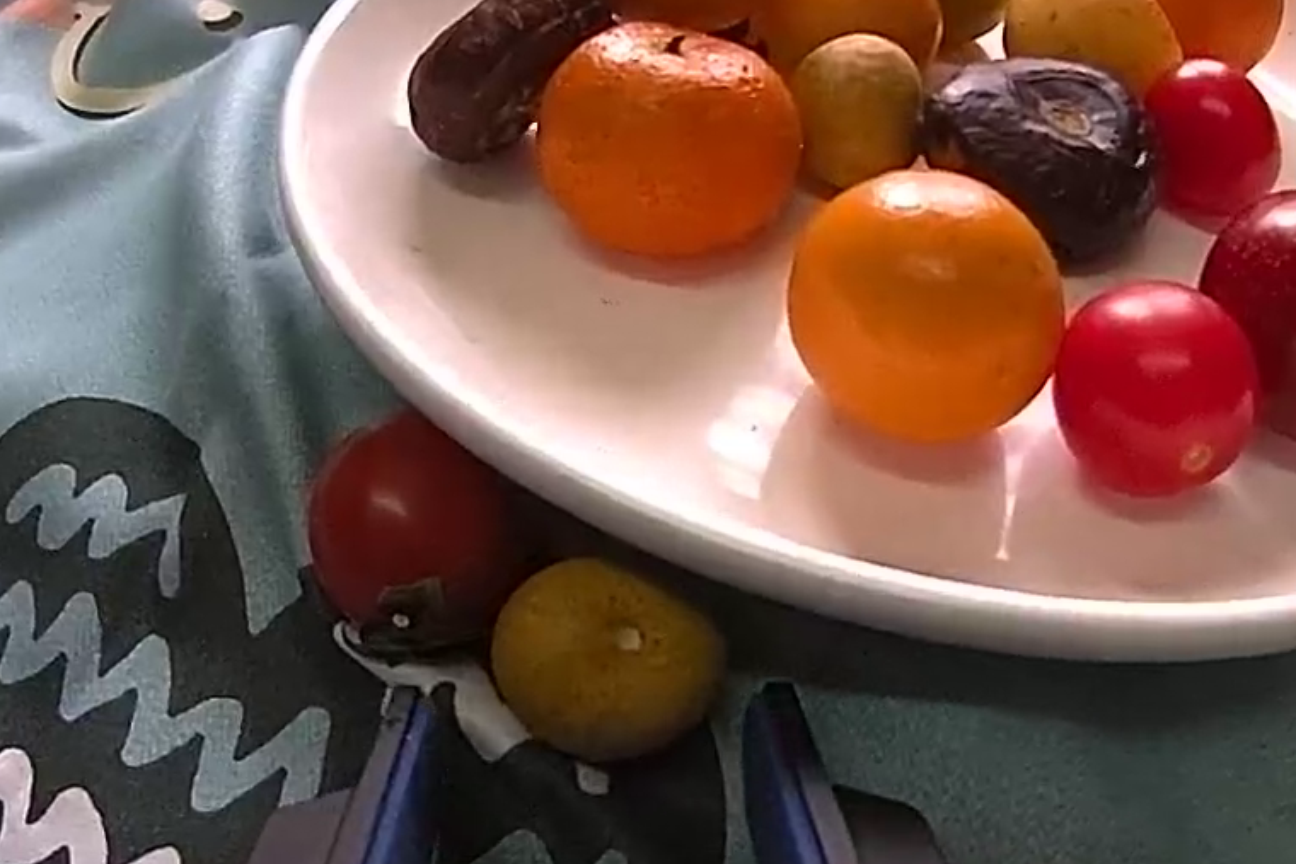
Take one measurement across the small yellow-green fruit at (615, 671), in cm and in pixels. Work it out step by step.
Physical size ≈ 2.7 cm
Opposite edges: (500, 614), (706, 716)
Size in pixels = √((706 - 500)² + (716 - 614)²) = 230 px
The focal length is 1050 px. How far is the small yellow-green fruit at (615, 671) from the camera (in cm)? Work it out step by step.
Distance = focal length · physical size / size in pixels = 1050 · 2.7 / 230 = 12.3 cm
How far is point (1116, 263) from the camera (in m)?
0.17
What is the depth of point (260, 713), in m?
0.14
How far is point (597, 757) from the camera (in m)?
0.12
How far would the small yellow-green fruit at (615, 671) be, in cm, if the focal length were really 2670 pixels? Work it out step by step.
Distance = focal length · physical size / size in pixels = 2670 · 2.7 / 230 = 31.3 cm
